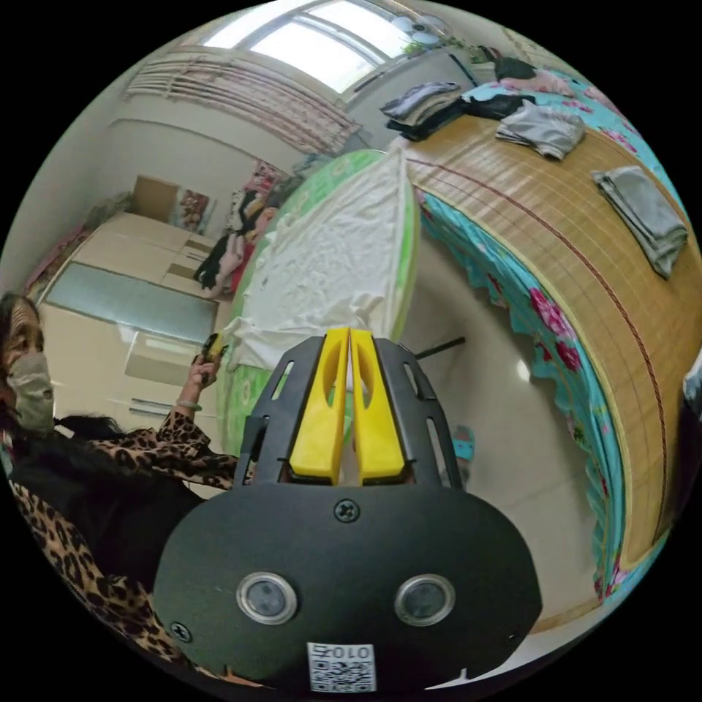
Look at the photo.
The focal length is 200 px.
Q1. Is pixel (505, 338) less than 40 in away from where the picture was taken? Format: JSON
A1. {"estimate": true}

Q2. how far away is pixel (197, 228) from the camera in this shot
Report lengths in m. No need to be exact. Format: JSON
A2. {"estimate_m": 1.73}

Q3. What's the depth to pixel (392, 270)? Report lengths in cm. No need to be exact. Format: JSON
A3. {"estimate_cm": 20}

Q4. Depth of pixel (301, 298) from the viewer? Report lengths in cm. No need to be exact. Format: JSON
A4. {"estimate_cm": 35}

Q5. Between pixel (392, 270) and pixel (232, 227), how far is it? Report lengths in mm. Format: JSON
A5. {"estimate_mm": 2112}

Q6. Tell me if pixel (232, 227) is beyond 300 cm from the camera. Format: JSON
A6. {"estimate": false}

